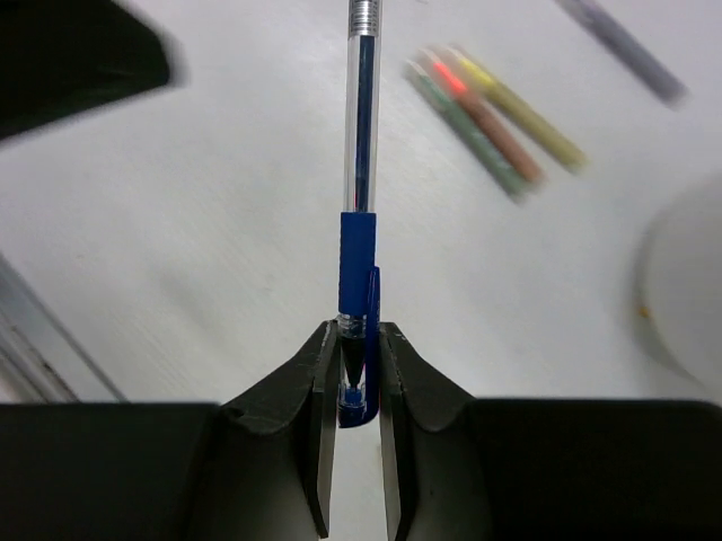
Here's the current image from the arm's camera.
> camera to the point at (157, 335) distance pls
297 mm
> What distance separates the point at (228, 292) from the camera?
297 mm
> how far the point at (228, 292) from the point at (645, 230)
280 mm
> How far back from the lens is the point at (68, 248)?
302 mm
